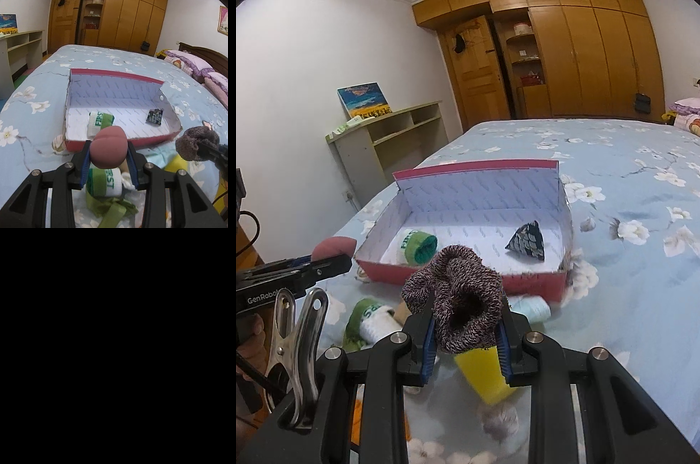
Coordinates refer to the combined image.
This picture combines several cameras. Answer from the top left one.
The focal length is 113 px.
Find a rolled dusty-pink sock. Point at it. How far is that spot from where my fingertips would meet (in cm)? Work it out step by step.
Where the fingertips would meet: pixel (107, 144), depth: about 13.1 cm
Rolled dusty-pink sock: pixel (109, 148), depth: about 9.7 cm
Ahead = object depth - fingertip depth = 9.7 - 13.1 = -3.4 cm
Right of the fingertips: about 0.2 cm
Down from the fingertips: about -0.5 cm
Straight-line distance = sqrt(ahead^2 + right^2 + down^2) = sqrt((-3.4)^2 + 0.2^2 + (-0.5)^2) = 3.4 cm
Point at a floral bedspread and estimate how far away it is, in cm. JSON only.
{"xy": [29, 103], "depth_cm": 26.8}
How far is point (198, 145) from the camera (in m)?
0.116
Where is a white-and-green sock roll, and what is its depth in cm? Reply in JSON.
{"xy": [100, 121], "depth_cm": 22.7}
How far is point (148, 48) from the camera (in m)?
2.459
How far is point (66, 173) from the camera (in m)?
0.068
